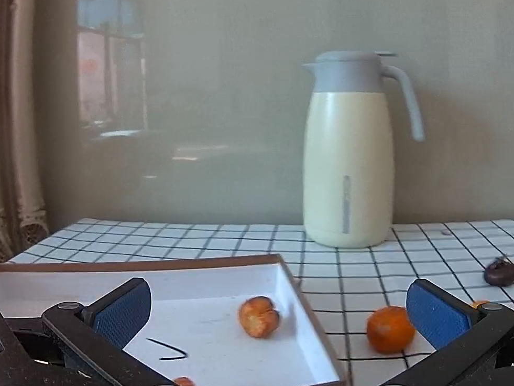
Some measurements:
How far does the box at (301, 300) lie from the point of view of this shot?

~0.32m.

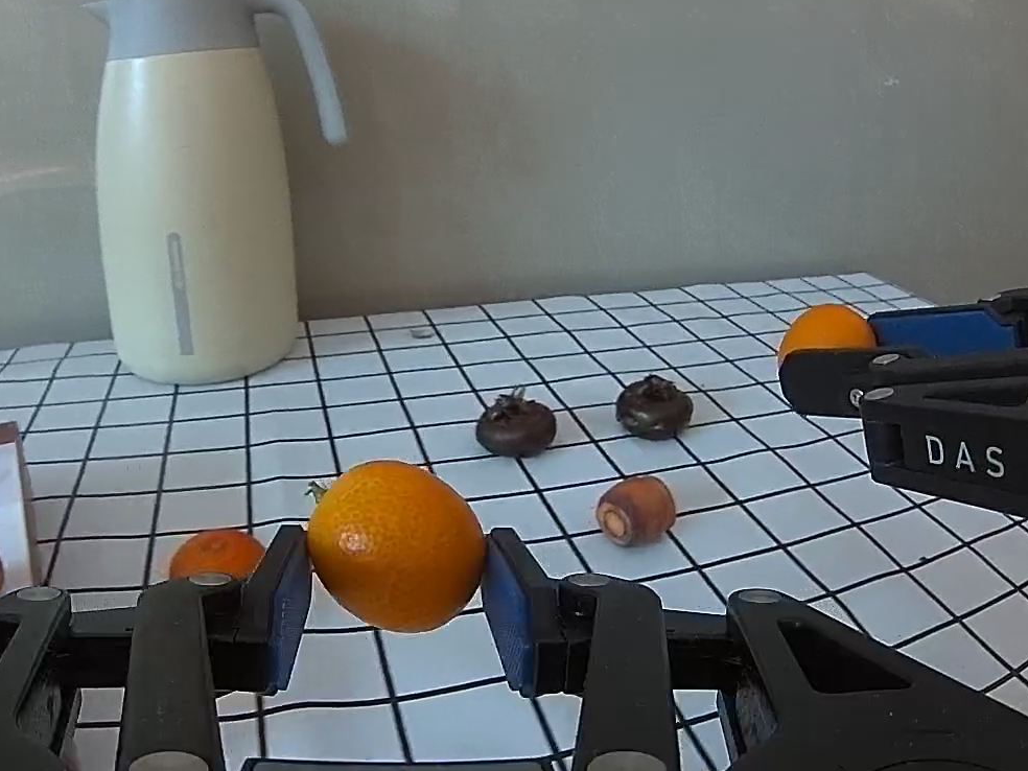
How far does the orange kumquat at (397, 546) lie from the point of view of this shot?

~0.13m.

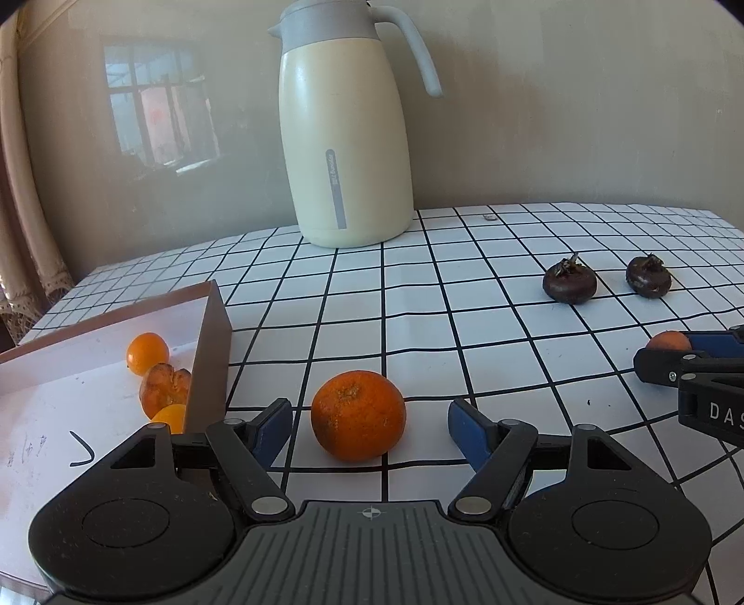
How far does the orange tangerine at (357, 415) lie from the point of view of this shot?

~0.14m.

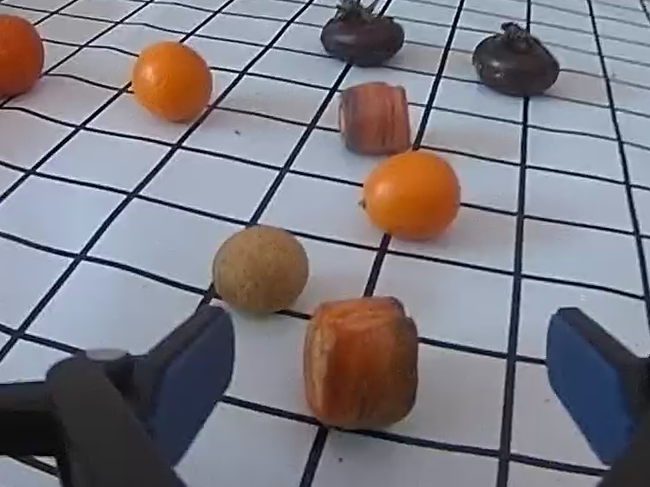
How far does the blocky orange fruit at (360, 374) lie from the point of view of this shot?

~0.17m.

